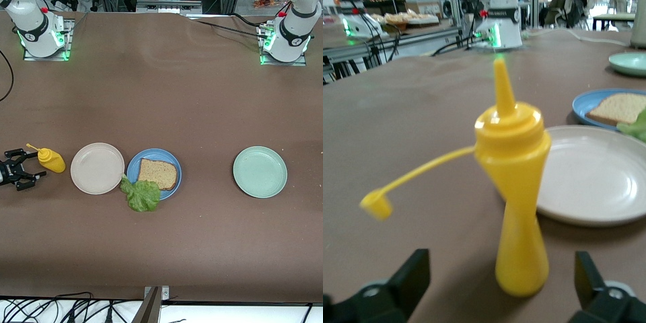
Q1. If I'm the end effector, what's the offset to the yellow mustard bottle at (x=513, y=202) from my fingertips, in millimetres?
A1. Roughly 6 mm to the right, 36 mm up and 3 mm back.

